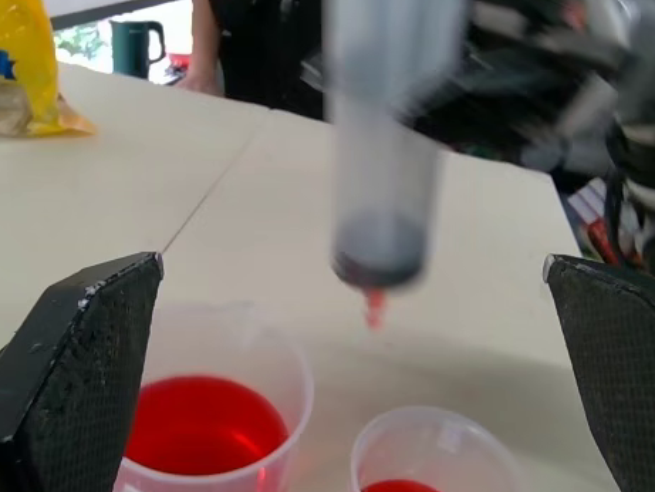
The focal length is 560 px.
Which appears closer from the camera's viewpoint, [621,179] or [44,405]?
[44,405]

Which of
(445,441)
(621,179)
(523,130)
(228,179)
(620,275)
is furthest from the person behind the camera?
(228,179)

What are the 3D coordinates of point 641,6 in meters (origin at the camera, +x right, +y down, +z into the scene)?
(0.146, -0.112, 0.262)

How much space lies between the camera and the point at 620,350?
0.267 feet

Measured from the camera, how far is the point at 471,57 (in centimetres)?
17.9

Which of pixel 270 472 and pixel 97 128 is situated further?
pixel 97 128

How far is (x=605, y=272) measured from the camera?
8.7 centimetres

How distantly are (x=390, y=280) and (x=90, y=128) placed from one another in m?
0.48

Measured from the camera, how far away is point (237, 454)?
0.27 metres

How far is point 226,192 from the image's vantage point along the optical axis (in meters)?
0.55

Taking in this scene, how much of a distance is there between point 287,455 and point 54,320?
16.1cm

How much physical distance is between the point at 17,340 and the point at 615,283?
81 mm

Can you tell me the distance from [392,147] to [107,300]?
0.12 meters

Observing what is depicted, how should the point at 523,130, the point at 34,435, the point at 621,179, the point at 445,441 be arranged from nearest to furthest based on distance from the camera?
the point at 34,435 < the point at 523,130 < the point at 445,441 < the point at 621,179

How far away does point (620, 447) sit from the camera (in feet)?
0.27

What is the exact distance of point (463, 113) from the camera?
0.17 metres

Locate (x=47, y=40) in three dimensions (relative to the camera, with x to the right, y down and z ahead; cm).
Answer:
(-27.3, -20.0, 52.4)

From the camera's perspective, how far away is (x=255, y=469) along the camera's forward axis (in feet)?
0.64

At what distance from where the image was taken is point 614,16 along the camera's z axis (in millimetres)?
213

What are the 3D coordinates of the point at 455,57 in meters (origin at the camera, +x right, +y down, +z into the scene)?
(0.038, -0.056, 0.168)

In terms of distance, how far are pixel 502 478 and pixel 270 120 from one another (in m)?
0.56

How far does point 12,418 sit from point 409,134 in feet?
0.46

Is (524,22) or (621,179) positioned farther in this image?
(621,179)
